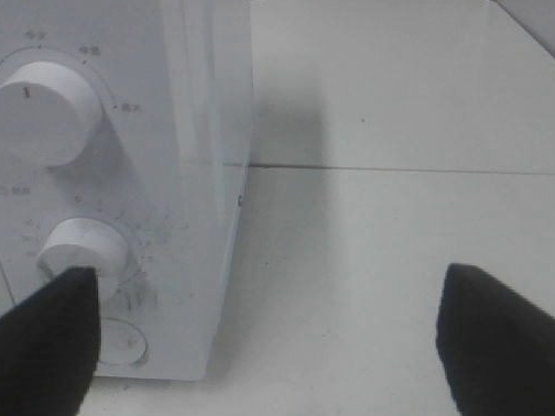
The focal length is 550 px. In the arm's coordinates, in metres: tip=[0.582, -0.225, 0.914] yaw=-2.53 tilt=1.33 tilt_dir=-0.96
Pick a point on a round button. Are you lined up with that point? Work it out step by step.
Round button: at (44, 111)
Spot straight below the gripper: below the image
Gap right in the image: about -0.078 m
Gap up in the image: about 0.093 m
Image right, in the arm's axes = (cos(yaw), sin(yaw)) = (cos(-2.53), sin(-2.53)) = (-0.819, -0.574)
Image up, in the arm's axes = (-sin(yaw), cos(yaw)) = (0.574, -0.819)
Move = gap right * image right + gap up * image up = -0.078 * (-0.819, -0.574) + 0.093 * (0.574, -0.819) = (0.117, -0.031) m
Target = tip + move = (0.582, -0.225) + (0.117, -0.031) = (0.699, -0.256) m
Distance to move = sqrt(0.117^2 + (-0.031)^2) = 0.121 m
Lined up (within 0.02 m)? 0.121 >= 0.02, so no
